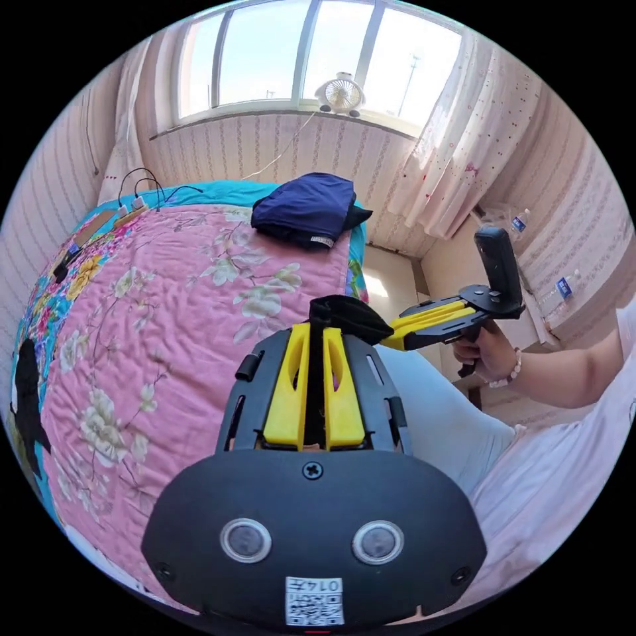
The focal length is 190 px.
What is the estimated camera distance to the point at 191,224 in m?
0.47

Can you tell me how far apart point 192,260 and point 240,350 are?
297 millimetres

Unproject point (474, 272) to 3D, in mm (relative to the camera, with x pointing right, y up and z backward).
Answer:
(940, 313, -877)

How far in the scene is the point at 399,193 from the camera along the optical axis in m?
0.95

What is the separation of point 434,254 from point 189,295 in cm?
159.0

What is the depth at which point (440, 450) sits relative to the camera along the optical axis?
0.23 meters

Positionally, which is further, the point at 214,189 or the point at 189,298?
the point at 214,189

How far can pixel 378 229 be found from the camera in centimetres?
130.4

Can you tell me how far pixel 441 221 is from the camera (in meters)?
0.93

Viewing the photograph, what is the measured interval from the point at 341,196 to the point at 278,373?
0.55 metres

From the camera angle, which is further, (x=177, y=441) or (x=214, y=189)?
(x=214, y=189)

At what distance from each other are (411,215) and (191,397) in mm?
1366

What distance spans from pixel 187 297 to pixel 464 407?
1.948 feet

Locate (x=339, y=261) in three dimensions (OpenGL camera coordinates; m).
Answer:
(0.050, 0.155, -0.443)

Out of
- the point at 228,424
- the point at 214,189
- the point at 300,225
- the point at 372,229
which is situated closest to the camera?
the point at 228,424

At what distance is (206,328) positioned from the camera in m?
0.31

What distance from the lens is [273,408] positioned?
70mm

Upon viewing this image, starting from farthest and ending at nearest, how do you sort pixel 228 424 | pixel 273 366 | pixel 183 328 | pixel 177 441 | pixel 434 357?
pixel 434 357, pixel 183 328, pixel 177 441, pixel 273 366, pixel 228 424

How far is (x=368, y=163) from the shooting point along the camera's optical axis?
87.4cm

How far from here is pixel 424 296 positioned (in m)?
1.28

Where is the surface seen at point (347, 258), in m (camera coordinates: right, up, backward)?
(0.072, 0.169, -0.456)

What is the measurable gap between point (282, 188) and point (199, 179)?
47.42 inches

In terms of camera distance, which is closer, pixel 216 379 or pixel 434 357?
pixel 216 379
